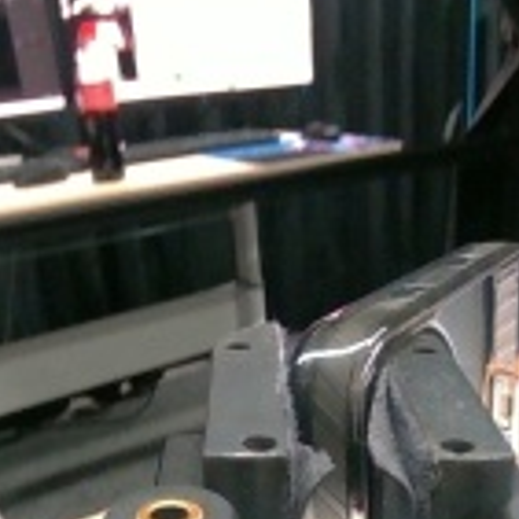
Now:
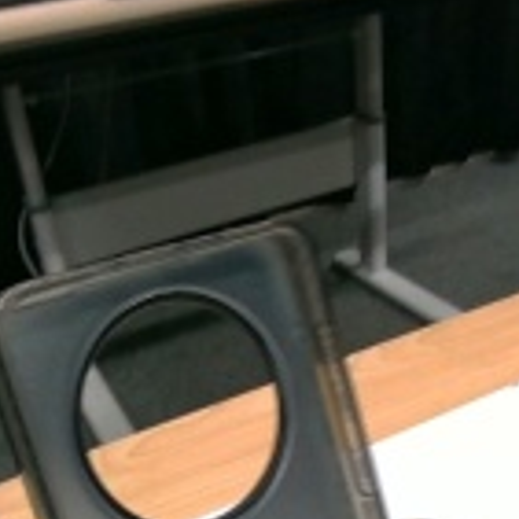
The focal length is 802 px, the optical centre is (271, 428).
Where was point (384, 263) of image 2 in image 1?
hidden
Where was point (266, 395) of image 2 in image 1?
hidden
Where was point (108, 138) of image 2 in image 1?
[13, 304]
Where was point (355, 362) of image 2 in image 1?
hidden
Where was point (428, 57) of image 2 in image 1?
[303, 230]
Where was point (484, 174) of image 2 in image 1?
hidden
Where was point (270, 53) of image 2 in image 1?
[161, 229]
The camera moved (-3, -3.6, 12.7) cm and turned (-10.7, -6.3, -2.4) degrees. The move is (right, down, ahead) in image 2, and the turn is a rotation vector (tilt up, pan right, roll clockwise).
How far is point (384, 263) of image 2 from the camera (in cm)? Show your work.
In image 1: hidden, so can't triangulate
Depth by eye: about 190.2 cm
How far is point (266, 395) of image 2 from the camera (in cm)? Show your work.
In image 1: hidden, so can't triangulate
Depth by eye: about 43.8 cm
